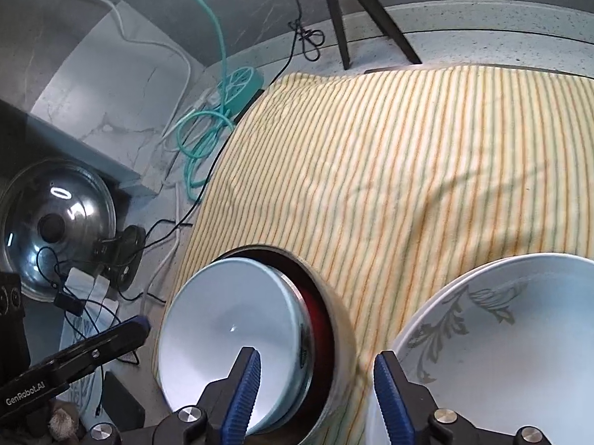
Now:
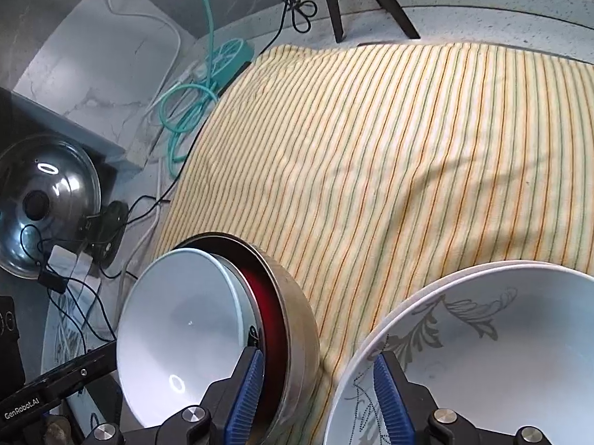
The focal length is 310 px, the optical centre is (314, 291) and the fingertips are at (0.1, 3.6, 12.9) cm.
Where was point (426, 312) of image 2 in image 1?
[453, 302]
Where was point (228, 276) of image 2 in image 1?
[279, 282]
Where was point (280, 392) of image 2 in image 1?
[326, 392]
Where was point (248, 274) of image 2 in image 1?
[295, 281]
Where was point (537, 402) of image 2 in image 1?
[553, 378]
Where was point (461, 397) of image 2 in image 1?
[486, 380]
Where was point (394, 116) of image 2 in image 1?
[406, 137]
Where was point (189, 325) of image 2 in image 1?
[231, 332]
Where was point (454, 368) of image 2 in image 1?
[479, 353]
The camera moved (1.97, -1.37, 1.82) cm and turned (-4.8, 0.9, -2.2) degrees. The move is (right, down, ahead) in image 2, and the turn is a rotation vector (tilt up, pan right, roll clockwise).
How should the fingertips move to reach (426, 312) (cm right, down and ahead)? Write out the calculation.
Same point in image 1: (453, 302)
Lens distortion: small
Without the rotation = (453, 302) rotated by (4.8, -0.9, 2.2) degrees = (447, 281)
Disparity in y = 281 - 312 = -31 px
Pixels from centre = 281 - 291 = -10 px
Depth = (focal length * move down - pixels from centre * move ahead) / disparity = (310 * (-1.37) - (-10) * 1.82) / (-31) = (-424.7 - (-18.2)) / (-31) = -406.5 / (-31) = 13.1 cm
Right of the camera ~ 5.0 cm
Down from the camera ~ 0.9 cm
From the fingertips = (right, down, depth) - fingertips = (5.0, 0.9, 13.1) - (0.1, 3.6, 12.9) = (4.9, -2.7, 0.2) cm
Would the fingertips close on that exact spot? no
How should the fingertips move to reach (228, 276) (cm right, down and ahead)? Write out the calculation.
Same point in image 1: (279, 282)
Lens distortion: small
Without the rotation = (279, 282) rotated by (4.8, -0.9, 2.2) degrees = (275, 254)
Disparity in x = 275 - 228 = 47 px
Pixels from centre = 275 - 314 = -39 px
Depth = (focal length * move right - pixels from centre * move ahead) / disparity = (310 * 1.97 - (-39) * 1.82) / 47 = (610.7 - (-70.98)) / 47 = 681.68 / 47 = 14.5 cm
Right of the camera = (x - centre x) * depth / focal length = (228 - 314) * 14.5 / 310 = -4.0 cm
Down from the camera = (y - centre y) * depth / focal length = (276 - 291) * 14.5 / 310 = -0.7 cm
From the fingertips = (right, down, depth) - fingertips = (-4.0, -0.7, 14.5) - (0.1, 3.6, 12.9) = (-4.1, -4.3, 1.6) cm
Would the fingertips close on that exact spot? no
